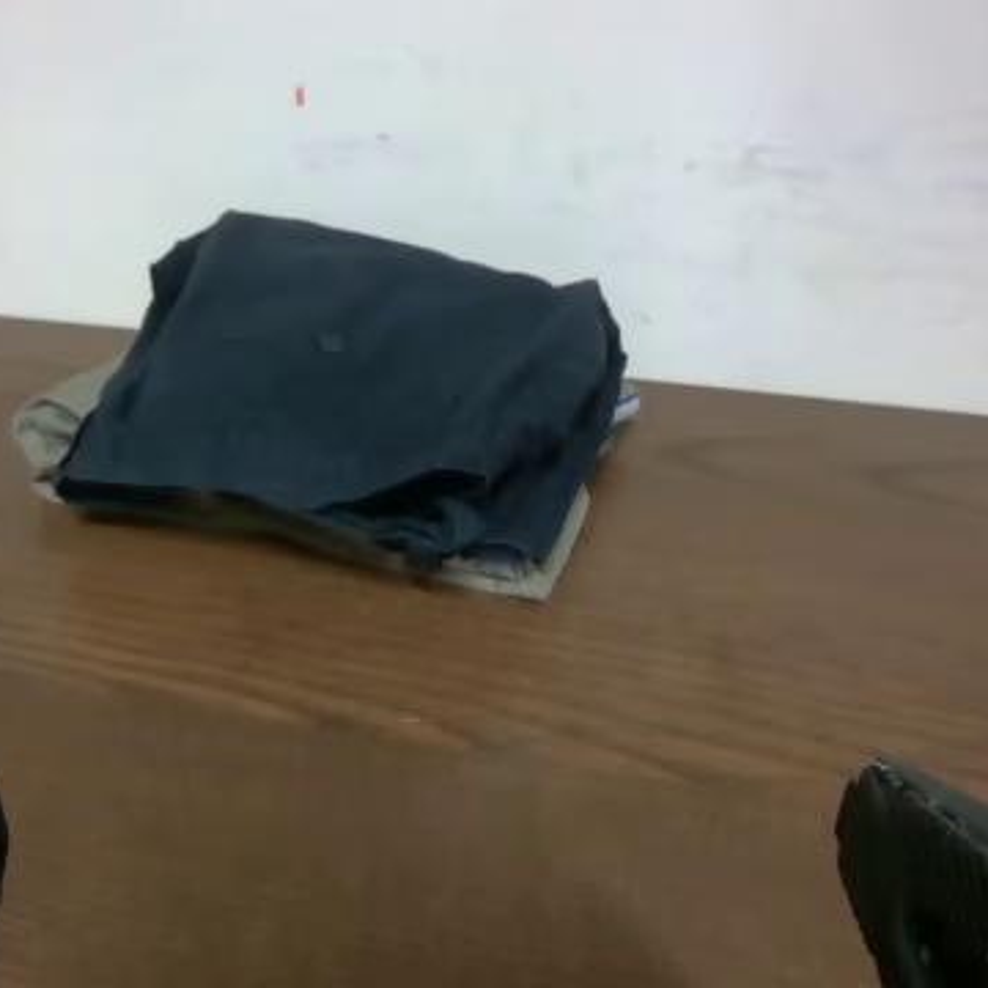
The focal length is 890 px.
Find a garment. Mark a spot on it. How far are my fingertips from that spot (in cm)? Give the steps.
Where the fingertips would meet: pixel (416, 810), depth ≈ 9.5 cm
Garment: pixel (369, 382), depth ≈ 42.3 cm
Forward = object depth − fingertip depth = 42.3 − 9.5 = 32.8 cm
Right of the fingertips ≈ -2.6 cm
Down from the fingertips ≈ -8.7 cm
Total distance = √(forward² + right² + down²) = √(32.8² + (-2.6)² + (-8.7)²) = 34.0 cm
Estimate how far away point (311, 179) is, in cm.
57.8
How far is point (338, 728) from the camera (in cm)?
32.8
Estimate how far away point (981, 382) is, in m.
0.573
